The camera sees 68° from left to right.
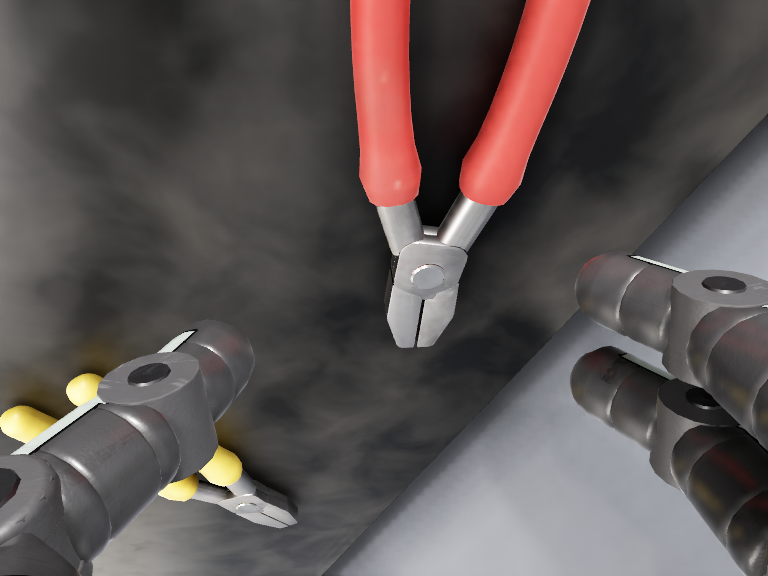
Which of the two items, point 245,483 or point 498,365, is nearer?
point 498,365

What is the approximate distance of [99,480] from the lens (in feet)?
0.280

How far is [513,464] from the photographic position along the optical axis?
0.924 ft

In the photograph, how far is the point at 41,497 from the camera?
7.6 cm

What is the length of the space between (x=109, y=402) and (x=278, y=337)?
0.425 ft

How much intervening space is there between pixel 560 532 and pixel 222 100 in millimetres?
215

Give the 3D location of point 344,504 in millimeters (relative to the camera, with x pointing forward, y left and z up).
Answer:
(364, 25, -140)

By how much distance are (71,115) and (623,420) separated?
0.153m

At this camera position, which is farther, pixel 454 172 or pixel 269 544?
pixel 269 544

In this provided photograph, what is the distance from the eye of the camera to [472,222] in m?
0.174

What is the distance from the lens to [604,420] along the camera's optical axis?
0.395ft

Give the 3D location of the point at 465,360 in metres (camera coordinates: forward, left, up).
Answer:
(0.253, -0.036, -0.032)

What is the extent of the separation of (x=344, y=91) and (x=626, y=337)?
0.151 metres

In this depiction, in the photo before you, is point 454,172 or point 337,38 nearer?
point 337,38

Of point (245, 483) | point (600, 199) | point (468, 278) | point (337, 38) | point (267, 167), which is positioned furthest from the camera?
point (245, 483)

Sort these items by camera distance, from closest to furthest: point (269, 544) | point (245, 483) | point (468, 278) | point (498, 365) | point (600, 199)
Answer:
point (600, 199), point (468, 278), point (498, 365), point (245, 483), point (269, 544)

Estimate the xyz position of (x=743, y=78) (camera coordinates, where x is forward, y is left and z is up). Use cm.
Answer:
(15.9, -10.1, 5.9)

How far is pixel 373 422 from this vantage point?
0.287 metres

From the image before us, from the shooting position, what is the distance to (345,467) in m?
0.323

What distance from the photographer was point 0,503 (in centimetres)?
7.4

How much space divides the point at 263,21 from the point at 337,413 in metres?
0.189

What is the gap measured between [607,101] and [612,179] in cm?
3.0

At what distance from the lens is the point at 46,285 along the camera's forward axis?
0.193 metres
